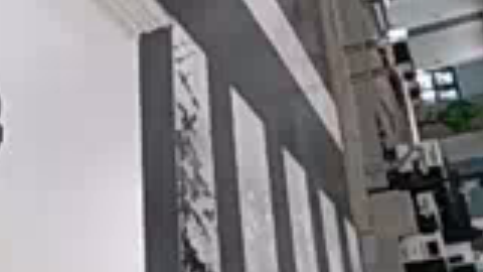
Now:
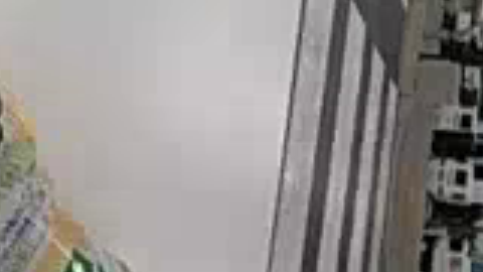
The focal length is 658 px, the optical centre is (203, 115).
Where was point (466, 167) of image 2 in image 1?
out of view
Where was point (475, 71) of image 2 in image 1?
[427, 196]
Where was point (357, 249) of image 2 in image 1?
out of view
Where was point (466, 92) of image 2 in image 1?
[424, 219]
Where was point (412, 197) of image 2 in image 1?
out of view
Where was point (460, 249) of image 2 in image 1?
out of view
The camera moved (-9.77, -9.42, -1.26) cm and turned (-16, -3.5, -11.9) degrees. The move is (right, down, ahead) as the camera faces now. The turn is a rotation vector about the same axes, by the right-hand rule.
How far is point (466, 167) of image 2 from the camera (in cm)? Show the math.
In image 1: out of view, so can't triangulate
Depth by eye ≈ 882.6 cm
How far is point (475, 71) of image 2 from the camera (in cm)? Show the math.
In image 1: (427, 196)
Lens distortion: small
Corrected for the turn = (427, 196) rotated by (16, 3.5, 11.9) degrees = (469, 62)
Shift in y = 62 - 71 = -9 px, too small to triangulate
Depth by eye ≈ 876.7 cm
